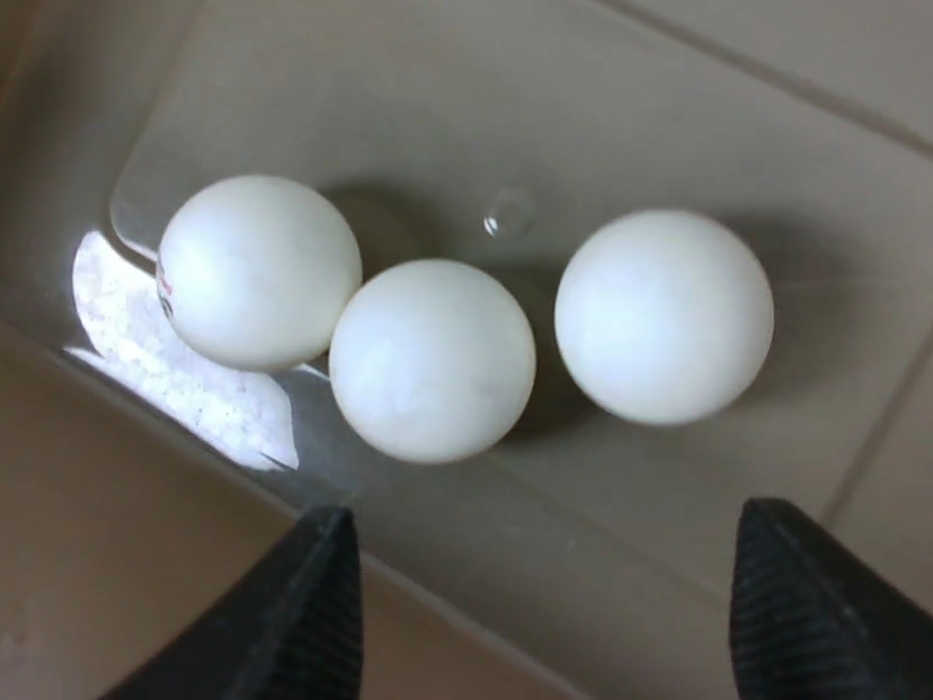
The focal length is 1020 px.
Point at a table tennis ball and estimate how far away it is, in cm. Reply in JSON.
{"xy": [663, 298], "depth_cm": 17.1}
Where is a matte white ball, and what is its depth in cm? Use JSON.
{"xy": [433, 346], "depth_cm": 18.2}
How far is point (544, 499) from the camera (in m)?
0.213
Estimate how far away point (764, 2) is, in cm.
20.4
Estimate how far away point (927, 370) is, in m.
0.198
